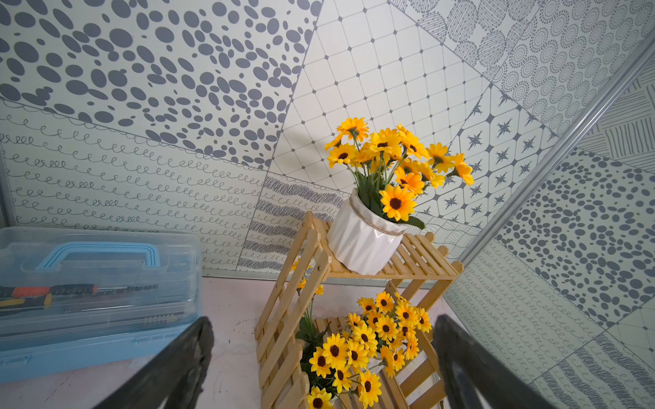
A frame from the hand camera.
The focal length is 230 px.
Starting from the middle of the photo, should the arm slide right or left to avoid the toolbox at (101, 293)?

right

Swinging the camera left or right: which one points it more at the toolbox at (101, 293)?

left

